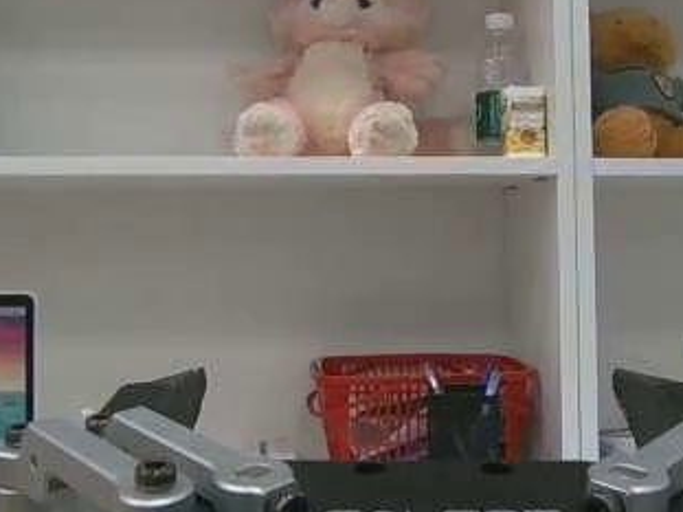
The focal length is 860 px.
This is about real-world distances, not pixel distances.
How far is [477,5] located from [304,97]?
0.999ft

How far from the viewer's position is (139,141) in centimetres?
110.3

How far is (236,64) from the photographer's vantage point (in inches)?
39.91

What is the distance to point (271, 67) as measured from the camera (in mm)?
1006

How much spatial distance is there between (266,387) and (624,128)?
54.2cm

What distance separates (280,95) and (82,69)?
11.03 inches

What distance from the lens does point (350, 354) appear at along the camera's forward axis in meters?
1.114

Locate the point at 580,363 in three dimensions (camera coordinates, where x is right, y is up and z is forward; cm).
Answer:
(24.7, -11.0, 89.0)

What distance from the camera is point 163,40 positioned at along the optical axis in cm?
110.1

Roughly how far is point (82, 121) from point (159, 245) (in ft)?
0.609

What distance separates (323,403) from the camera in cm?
95.2

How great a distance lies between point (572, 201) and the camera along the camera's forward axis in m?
0.889

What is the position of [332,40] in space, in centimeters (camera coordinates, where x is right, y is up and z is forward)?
(-1.0, 25.4, 99.9)

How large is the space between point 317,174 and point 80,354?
1.408 ft

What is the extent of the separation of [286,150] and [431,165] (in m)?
0.156

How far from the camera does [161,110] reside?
1103 mm

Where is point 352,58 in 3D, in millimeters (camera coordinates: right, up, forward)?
(13, 232, 994)

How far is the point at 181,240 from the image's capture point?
1.106m
